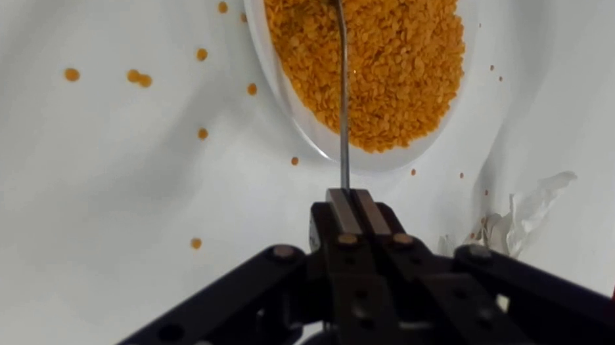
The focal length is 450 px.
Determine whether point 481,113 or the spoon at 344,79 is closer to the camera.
That would be the spoon at 344,79.

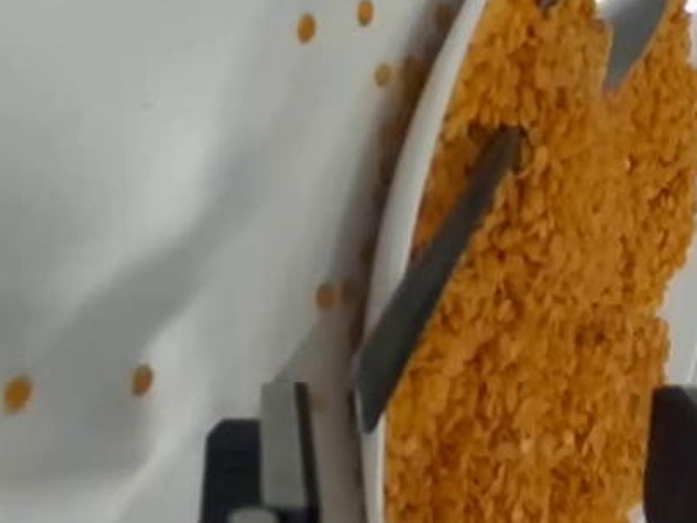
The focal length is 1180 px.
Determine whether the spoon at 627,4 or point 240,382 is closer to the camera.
That would be point 240,382.

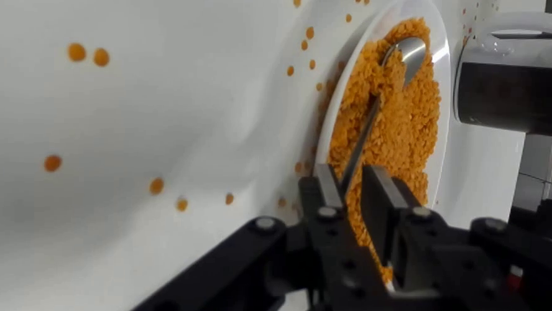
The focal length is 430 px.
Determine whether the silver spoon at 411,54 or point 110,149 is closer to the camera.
That would be point 110,149.

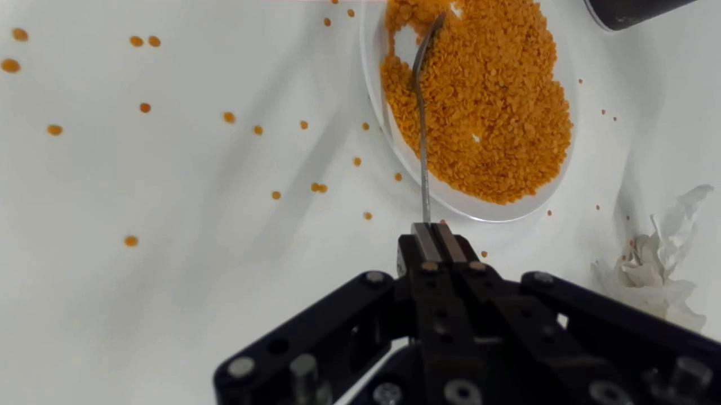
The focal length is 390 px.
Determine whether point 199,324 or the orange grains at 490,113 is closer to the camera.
That would be point 199,324.

